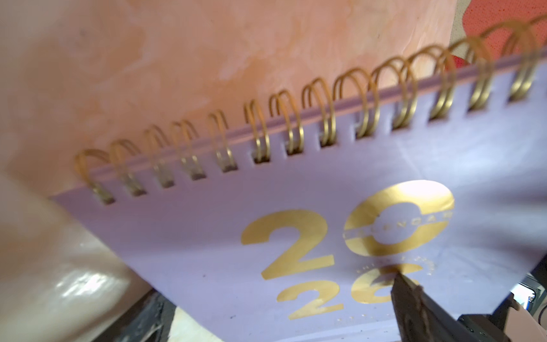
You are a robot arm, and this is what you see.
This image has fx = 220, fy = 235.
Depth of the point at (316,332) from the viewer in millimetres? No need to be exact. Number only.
143

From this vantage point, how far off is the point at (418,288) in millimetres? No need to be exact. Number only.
81

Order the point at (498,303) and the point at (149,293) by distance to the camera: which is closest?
point at (149,293)

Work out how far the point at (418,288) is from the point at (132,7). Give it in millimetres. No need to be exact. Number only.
129

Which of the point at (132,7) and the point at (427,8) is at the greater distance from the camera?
point at (427,8)

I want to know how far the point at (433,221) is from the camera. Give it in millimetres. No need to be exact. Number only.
73

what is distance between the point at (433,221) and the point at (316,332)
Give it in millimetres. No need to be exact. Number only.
111

